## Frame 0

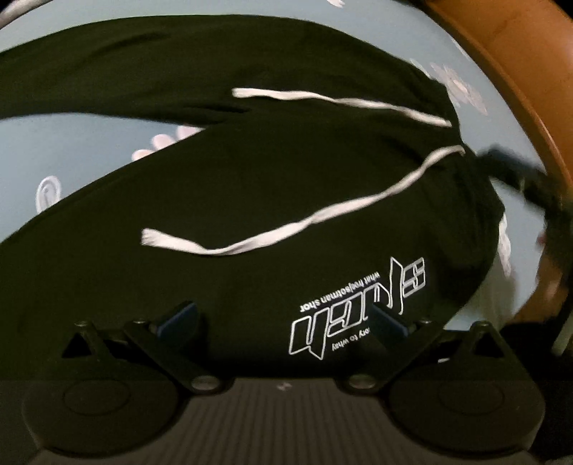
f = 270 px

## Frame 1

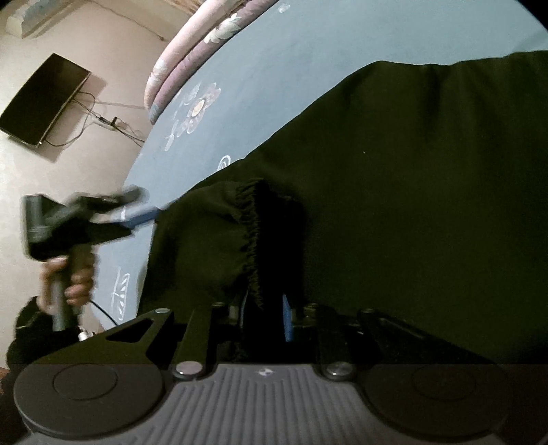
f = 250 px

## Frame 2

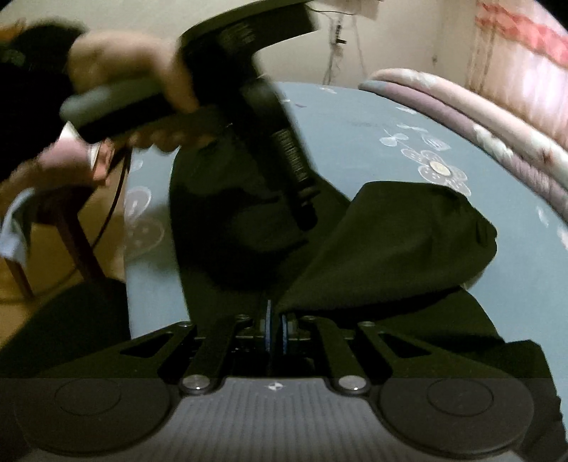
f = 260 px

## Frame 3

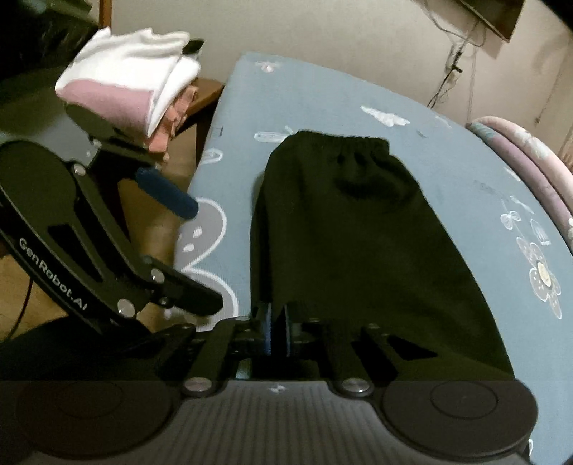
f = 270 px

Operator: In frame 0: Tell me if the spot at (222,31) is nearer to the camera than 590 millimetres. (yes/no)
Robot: Yes
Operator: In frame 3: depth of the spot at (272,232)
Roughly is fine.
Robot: 194 millimetres
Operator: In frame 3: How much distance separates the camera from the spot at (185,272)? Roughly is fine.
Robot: 182 millimetres
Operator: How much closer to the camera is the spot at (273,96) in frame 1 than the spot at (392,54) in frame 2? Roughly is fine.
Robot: 1242 millimetres
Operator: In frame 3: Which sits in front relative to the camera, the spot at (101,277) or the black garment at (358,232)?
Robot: The spot at (101,277)
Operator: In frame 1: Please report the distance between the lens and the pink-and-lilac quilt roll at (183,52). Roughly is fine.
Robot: 877 millimetres
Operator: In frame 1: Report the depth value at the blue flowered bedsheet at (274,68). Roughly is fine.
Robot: 342 millimetres
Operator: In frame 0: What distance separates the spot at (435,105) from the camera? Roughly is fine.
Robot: 303 millimetres
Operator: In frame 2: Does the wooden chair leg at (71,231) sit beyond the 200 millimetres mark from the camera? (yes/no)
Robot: Yes
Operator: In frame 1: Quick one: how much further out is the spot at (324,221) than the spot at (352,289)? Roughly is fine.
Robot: 30 millimetres
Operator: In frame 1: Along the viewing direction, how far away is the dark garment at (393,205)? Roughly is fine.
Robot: 134 millimetres
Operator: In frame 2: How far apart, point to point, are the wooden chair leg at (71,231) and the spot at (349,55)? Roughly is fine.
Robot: 1891 millimetres
